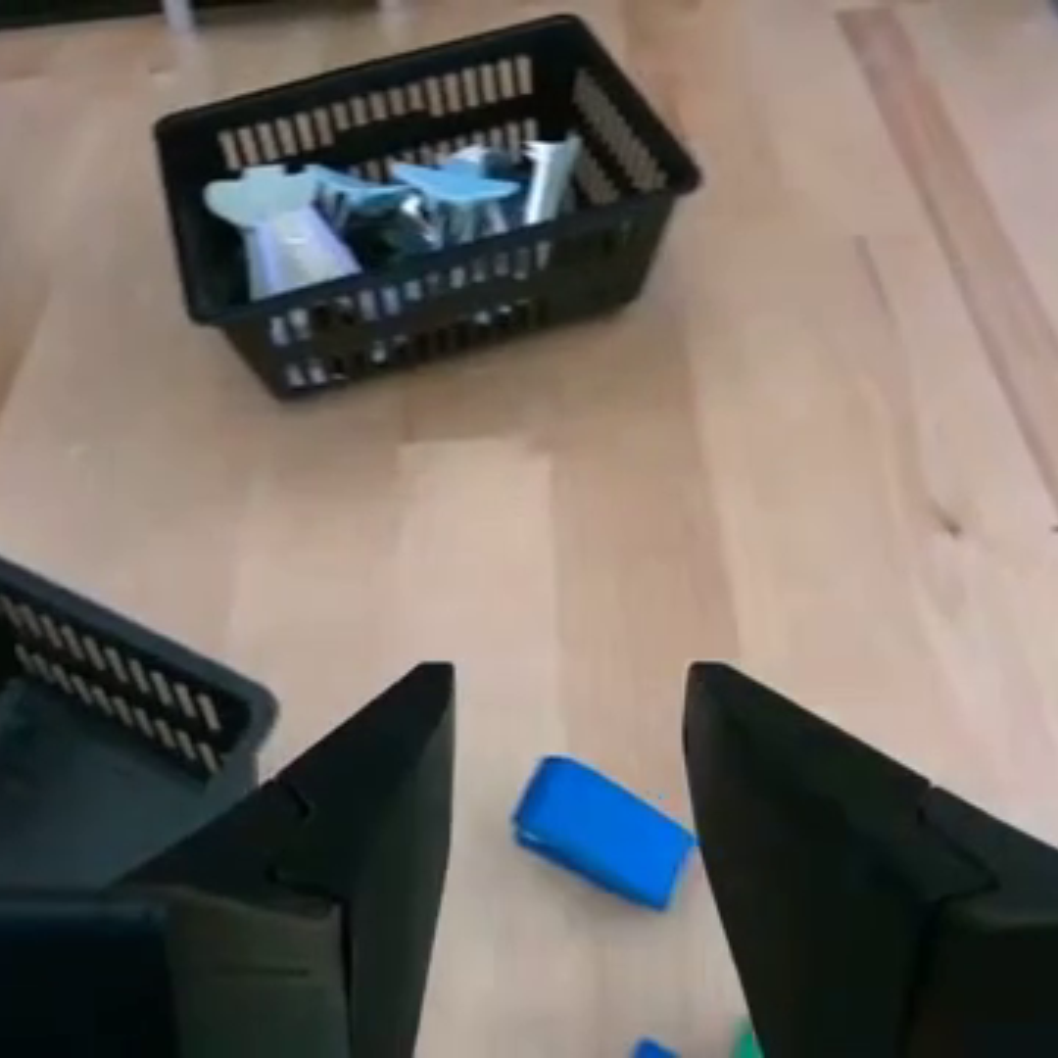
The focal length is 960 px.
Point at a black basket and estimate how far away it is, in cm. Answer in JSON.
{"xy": [512, 86], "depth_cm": 34.9}
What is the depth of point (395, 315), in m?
0.293
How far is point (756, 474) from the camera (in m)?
0.286
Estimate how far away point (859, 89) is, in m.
0.397
